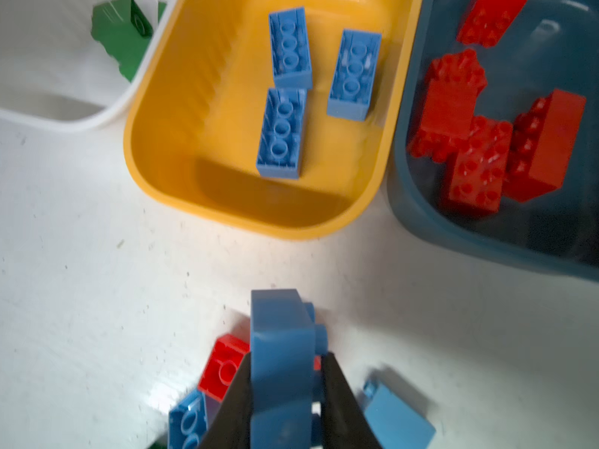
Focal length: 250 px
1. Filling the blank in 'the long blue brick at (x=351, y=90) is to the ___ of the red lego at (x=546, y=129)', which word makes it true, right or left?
Left.
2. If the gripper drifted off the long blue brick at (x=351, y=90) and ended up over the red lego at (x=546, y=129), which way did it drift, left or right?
Right.
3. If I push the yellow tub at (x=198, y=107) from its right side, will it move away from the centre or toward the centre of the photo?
Away from the centre.
